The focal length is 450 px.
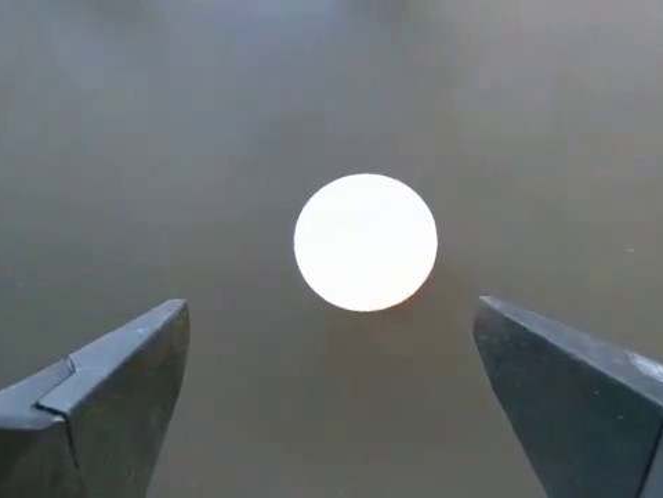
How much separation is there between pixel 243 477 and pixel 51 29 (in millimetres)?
304

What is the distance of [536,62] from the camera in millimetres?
219

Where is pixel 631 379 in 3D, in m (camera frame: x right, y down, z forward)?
(0.044, 0.019, 0.069)

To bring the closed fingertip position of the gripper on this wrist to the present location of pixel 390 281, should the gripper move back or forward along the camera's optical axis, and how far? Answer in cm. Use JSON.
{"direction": "forward", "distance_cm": 3.7}

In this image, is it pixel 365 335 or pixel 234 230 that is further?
pixel 234 230

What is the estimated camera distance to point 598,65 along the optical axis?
214 millimetres

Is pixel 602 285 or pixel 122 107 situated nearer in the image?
pixel 602 285

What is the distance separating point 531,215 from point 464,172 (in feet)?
0.115

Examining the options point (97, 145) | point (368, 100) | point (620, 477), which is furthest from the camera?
point (97, 145)

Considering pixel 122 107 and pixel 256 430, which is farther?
pixel 122 107

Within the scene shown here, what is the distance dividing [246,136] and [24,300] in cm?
16.3

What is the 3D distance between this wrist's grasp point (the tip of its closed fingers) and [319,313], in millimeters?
108

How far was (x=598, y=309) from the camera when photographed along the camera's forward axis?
195mm

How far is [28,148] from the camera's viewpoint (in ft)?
0.896

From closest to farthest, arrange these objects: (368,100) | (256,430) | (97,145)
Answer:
(256,430)
(368,100)
(97,145)

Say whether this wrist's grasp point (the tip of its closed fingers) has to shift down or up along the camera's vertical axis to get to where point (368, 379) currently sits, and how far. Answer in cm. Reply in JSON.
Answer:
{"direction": "down", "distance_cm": 4.1}

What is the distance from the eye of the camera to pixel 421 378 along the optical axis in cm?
20.3

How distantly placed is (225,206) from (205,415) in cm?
10.6

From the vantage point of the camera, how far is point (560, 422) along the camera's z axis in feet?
0.266

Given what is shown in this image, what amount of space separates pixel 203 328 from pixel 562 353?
0.599 feet

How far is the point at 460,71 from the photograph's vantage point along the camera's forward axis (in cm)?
22.6

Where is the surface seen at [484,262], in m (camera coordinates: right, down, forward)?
(0.068, 0.006, 0.207)

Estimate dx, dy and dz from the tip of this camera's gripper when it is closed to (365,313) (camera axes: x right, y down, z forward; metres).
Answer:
(0.012, 0.012, 0.104)

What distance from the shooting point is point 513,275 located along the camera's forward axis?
203 mm

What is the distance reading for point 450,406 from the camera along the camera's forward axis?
0.198 metres

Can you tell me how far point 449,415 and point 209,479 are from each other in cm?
11.7

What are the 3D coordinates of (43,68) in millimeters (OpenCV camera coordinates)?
(-191, -119, 283)
